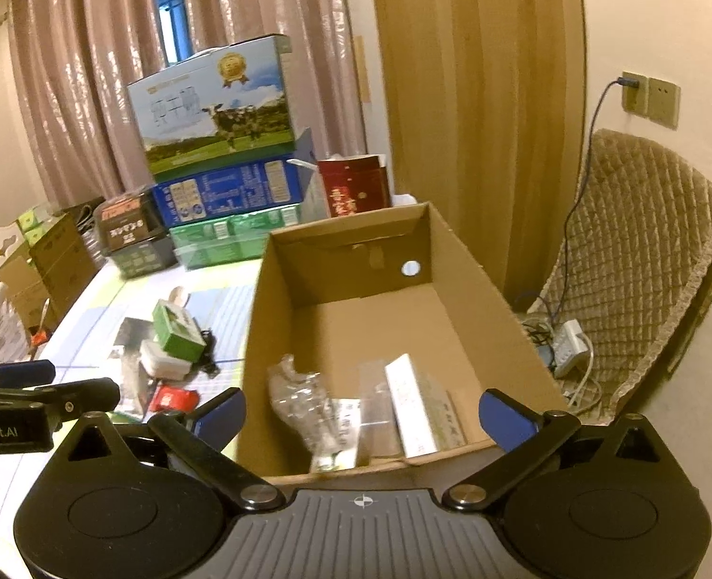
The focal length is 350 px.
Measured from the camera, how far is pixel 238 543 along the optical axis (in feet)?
0.138

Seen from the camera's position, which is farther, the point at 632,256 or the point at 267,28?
the point at 267,28

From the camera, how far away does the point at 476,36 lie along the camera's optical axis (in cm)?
58.3

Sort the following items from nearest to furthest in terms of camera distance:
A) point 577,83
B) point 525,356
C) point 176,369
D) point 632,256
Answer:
1. point 525,356
2. point 176,369
3. point 632,256
4. point 577,83

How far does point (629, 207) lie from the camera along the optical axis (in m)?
0.536

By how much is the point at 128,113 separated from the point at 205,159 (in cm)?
126.8

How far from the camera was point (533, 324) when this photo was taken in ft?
2.689

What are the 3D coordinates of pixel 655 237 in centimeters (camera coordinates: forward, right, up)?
(47.0, 53.6, 10.1)

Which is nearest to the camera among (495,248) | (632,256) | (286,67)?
(286,67)

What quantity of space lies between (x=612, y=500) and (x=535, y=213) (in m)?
0.935

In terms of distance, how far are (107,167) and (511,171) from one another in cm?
172.9

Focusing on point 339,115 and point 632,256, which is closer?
point 632,256

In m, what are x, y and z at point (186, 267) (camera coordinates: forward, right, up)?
(0.656, -0.339, 0.047)

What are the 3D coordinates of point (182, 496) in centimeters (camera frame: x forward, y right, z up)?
(5.0, -3.1, -3.6)

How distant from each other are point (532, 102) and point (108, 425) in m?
0.891

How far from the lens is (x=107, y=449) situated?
0.199 ft

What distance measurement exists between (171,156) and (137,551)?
632mm

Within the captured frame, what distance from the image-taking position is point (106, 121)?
1.273m

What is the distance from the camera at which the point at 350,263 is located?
18.90 inches

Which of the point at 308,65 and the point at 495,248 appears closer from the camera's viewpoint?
the point at 495,248

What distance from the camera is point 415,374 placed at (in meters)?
0.306

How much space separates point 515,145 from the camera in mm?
733

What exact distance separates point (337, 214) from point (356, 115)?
1002 millimetres
